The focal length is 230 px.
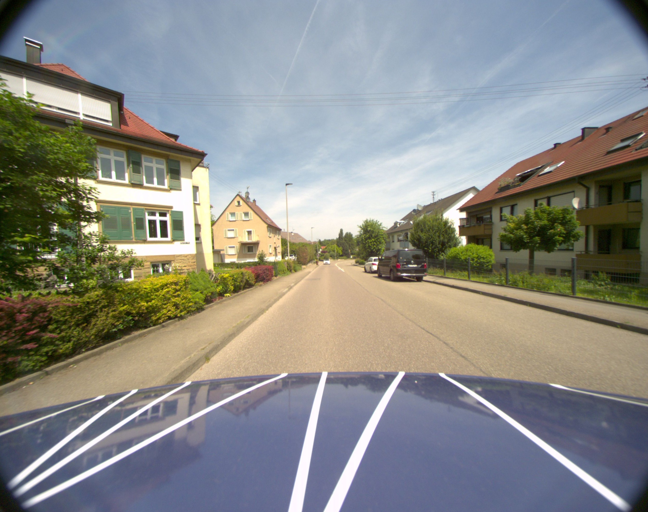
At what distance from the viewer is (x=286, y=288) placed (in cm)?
1122

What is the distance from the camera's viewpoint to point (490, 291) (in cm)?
937

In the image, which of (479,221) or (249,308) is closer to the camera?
(249,308)

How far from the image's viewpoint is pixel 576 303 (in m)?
6.69

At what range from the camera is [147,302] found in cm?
430

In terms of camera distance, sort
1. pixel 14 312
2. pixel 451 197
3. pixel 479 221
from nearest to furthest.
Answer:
pixel 14 312 → pixel 479 221 → pixel 451 197

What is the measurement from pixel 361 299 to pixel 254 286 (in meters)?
5.32

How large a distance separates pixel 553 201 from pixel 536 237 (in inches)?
299

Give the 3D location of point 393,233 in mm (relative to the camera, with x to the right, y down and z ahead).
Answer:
(13615, -4996, 45296)

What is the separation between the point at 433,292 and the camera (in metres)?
10.3

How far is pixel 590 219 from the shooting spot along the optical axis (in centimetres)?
1309

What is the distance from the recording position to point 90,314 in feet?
10.9

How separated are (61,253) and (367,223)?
43.3m

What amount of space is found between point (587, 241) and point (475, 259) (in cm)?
586

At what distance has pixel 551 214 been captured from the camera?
11.7 m

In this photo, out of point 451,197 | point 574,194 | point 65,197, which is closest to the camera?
point 65,197

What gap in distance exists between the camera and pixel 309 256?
38615 mm

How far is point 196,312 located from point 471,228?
25.6m

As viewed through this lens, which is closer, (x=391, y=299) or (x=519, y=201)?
(x=391, y=299)

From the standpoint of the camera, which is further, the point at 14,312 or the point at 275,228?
the point at 275,228

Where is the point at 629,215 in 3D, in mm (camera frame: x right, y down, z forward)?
(15429, -2195, 11545)

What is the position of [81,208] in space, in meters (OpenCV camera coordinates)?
(-3.68, -0.75, 3.43)

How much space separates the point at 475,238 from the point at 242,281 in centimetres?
2574
